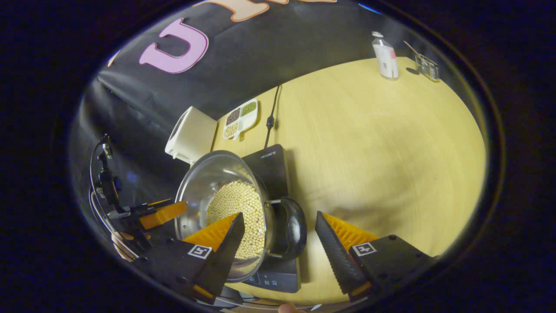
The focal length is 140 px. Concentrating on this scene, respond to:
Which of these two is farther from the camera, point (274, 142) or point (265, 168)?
point (274, 142)

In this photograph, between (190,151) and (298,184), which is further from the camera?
(190,151)

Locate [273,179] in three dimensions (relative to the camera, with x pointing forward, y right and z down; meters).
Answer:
(0.243, -0.010, 0.038)

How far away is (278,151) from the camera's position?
0.260 metres

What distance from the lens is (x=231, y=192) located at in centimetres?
26.7

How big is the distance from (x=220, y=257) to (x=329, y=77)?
1.710ft

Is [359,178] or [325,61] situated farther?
[325,61]

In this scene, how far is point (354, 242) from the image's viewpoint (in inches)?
3.13

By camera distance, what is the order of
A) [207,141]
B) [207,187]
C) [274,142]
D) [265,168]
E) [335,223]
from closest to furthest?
[335,223]
[265,168]
[207,187]
[274,142]
[207,141]

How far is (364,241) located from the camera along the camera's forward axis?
77mm

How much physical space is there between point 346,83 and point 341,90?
0.040 m

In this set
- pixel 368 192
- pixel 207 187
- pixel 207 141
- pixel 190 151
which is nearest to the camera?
pixel 368 192

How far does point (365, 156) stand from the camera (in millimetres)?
221

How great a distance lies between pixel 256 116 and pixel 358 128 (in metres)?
0.297

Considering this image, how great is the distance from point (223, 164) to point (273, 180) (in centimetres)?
10.6

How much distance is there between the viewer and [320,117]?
309mm

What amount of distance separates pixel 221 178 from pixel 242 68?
0.403 meters

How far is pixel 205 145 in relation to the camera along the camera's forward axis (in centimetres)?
47.4

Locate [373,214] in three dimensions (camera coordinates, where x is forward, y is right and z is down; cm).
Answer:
(17.4, 15.5, 10.1)

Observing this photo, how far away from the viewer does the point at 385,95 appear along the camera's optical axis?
234 millimetres

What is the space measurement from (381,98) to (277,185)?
0.336m

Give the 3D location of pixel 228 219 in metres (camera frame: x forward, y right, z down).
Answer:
(0.121, -0.051, 0.067)

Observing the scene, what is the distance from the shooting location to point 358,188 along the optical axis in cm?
20.8
